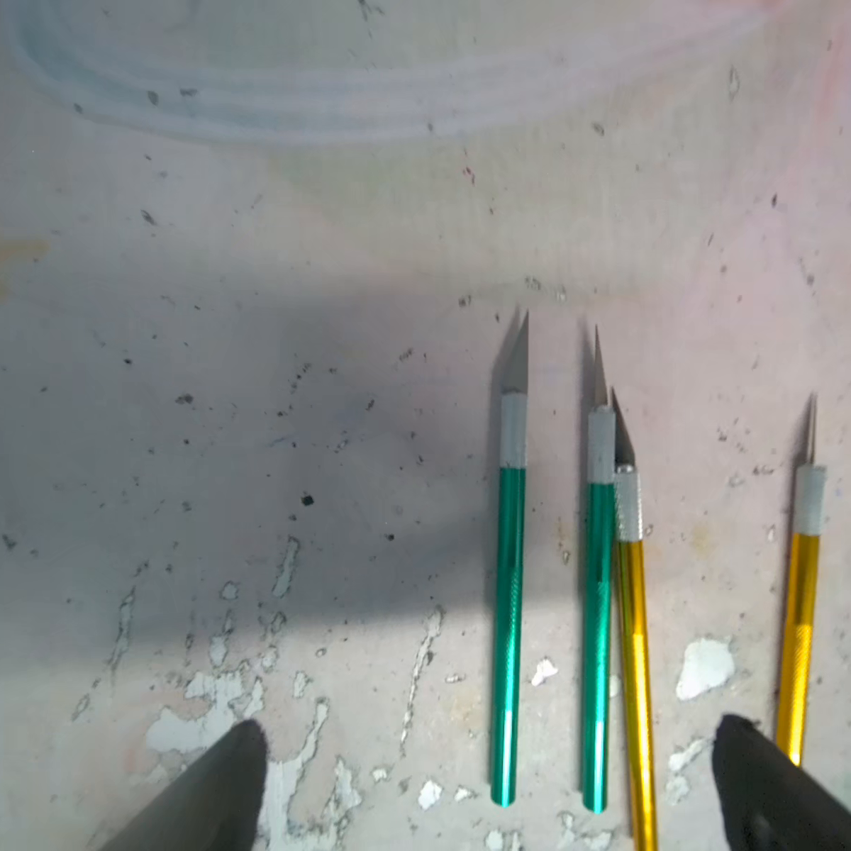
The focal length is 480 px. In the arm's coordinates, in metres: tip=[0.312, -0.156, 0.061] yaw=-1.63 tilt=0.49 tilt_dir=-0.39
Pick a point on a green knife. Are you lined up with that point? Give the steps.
Green knife: pixel (509, 590)
Where the gripper would land: (463, 634)
Gap right in the picture ~ 0.013 m
Gap up in the picture ~ 0.013 m
Picture right, in the arm's axes = (cos(yaw), sin(yaw)) = (cos(-1.63), sin(-1.63)) = (-0.059, -0.998)
Picture up, in the arm's axes = (-sin(yaw), cos(yaw)) = (0.998, -0.059)
Move = gap right * picture right + gap up * picture up = 0.013 * (-0.059, -0.998) + 0.013 * (0.998, -0.059) = (0.012, -0.014) m
Goal = tip + move = (0.312, -0.156) + (0.012, -0.014) = (0.324, -0.170) m
Length of the move = sqrt(0.012**2 + (-0.014)**2) = 0.018 m
Lined up (within 0.02 m)? 0.018 < 0.02, so yes
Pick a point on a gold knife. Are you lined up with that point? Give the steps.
Gold knife: pixel (798, 610)
Where the gripper would land: (463, 634)
Gap right in the picture ~ 0.107 m
Gap up in the picture ~ 0.002 m
Picture right, in the arm's axes = (cos(yaw), sin(yaw)) = (cos(-1.63), sin(-1.63)) = (-0.059, -0.998)
Picture up, in the arm's axes = (-sin(yaw), cos(yaw)) = (0.998, -0.059)
Move = gap right * picture right + gap up * picture up = 0.107 * (-0.059, -0.998) + 0.002 * (0.998, -0.059) = (-0.004, -0.107) m
Goal = tip + move = (0.312, -0.156) + (-0.004, -0.107) = (0.308, -0.263) m
Length of the move = sqrt((-0.004)**2 + (-0.107)**2) = 0.107 m
Lined up (within 0.02 m)? 0.107 >= 0.02, so no
